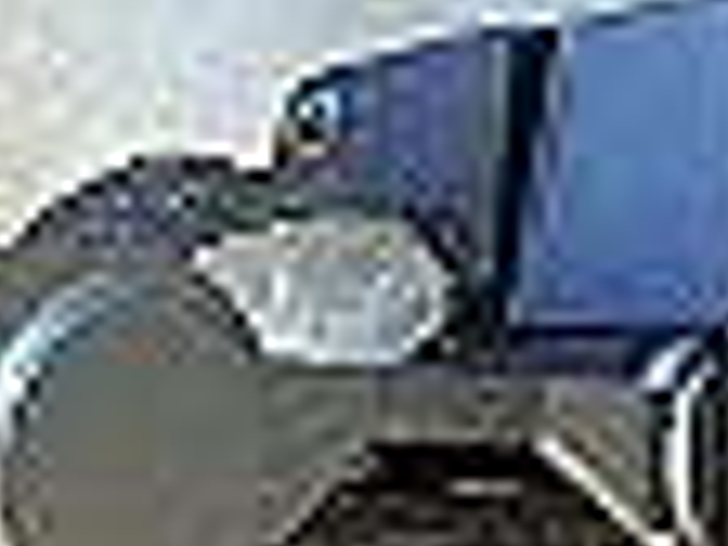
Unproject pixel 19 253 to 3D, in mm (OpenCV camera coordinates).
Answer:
(-93, -5, 321)

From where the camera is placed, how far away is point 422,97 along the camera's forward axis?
0.825 m

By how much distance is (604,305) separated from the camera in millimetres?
716

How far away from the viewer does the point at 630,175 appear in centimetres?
72.3

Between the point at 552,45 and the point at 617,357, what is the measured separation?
246 millimetres

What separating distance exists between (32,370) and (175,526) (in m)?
0.072

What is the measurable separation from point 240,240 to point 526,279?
0.222 m

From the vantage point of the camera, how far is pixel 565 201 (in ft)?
2.469

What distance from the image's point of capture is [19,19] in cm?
162.3

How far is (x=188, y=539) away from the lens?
361 millimetres

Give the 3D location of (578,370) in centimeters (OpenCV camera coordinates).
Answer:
(11.5, 5.2, 62.6)

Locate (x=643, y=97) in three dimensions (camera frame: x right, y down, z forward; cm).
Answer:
(17.6, -11.1, 72.9)

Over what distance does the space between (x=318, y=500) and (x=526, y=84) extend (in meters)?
0.439

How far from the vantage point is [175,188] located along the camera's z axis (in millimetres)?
691

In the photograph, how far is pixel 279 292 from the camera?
0.619 meters

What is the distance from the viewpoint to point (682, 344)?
633mm
